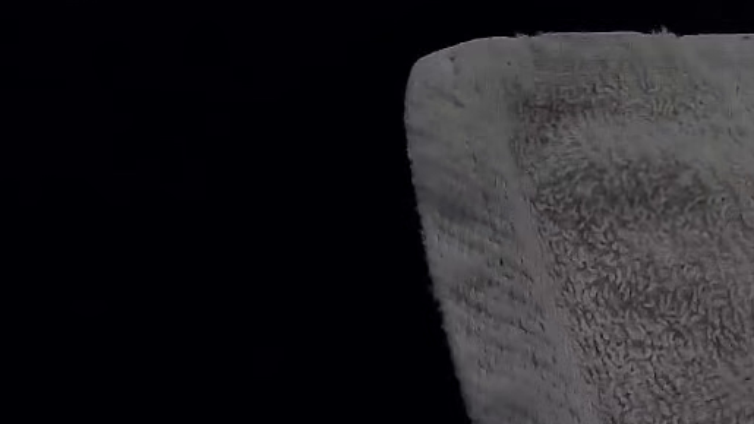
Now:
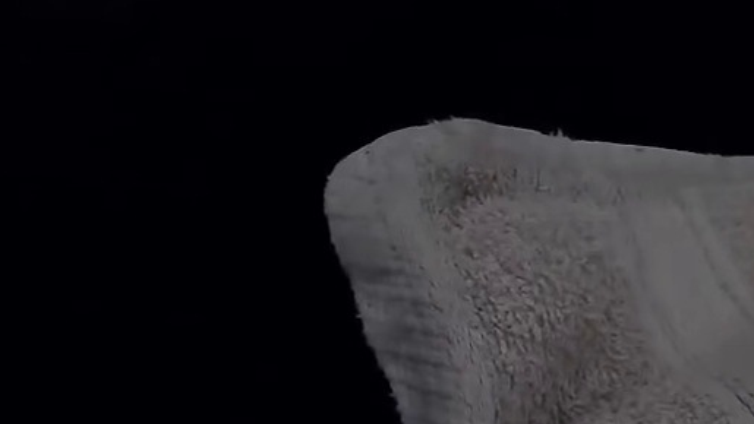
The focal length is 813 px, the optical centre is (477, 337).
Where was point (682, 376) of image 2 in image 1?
out of view
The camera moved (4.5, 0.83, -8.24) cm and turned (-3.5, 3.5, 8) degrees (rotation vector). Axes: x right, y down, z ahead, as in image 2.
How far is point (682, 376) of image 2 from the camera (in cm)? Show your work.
Same point in image 1: out of view, so can't triangulate
Depth by eye ≈ 20.6 cm
